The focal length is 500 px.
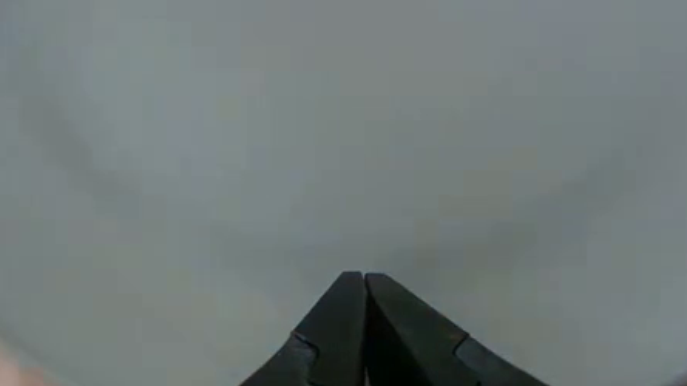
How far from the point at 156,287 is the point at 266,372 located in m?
0.08

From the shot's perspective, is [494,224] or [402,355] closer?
[402,355]

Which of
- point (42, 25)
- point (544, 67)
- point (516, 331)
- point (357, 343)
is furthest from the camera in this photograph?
point (42, 25)

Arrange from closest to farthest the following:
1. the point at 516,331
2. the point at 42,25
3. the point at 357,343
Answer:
the point at 357,343 → the point at 516,331 → the point at 42,25

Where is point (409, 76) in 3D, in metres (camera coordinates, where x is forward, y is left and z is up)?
(0.137, -0.018, 0.032)

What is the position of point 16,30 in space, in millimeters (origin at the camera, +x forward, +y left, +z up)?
(158, 107, 53)

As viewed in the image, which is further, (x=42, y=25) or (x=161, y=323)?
(x=42, y=25)

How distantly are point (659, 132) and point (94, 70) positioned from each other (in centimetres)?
15.8

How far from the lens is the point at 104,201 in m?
0.14

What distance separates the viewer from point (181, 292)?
0.13 m

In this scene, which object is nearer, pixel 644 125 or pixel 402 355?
pixel 402 355

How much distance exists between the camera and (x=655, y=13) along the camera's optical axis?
0.421 feet

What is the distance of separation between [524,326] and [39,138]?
0.15 m

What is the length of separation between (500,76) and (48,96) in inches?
5.35

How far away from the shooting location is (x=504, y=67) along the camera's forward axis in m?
0.13

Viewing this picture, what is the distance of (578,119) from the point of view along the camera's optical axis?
0.13 meters

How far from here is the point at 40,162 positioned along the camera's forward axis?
0.15 metres

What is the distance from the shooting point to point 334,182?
0.13m

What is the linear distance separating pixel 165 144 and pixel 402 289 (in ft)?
0.28

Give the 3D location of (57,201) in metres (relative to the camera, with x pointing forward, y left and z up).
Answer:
(0.142, 0.084, -0.002)

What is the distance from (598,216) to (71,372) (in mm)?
130

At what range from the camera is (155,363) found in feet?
0.38

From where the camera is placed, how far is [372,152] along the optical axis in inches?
5.23
